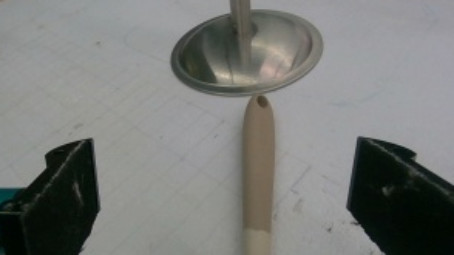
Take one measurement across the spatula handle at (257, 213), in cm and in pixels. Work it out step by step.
Actual size: about 1.6 cm
Endpoints: (243, 213), (271, 213)
Size in the image = 271 - 243 = 28 px
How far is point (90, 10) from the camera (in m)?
0.478
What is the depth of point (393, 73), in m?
0.270
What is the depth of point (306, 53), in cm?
30.4
